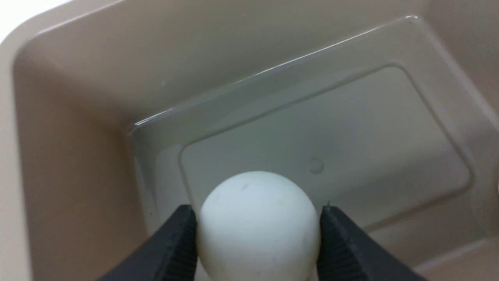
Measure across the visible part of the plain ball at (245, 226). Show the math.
Physical size: about 3.8 cm
Edges: (197, 226), (319, 226)
Size in the image = 319 - 197 = 122 px
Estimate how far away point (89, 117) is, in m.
0.226
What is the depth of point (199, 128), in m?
0.257
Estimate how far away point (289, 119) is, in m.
0.251
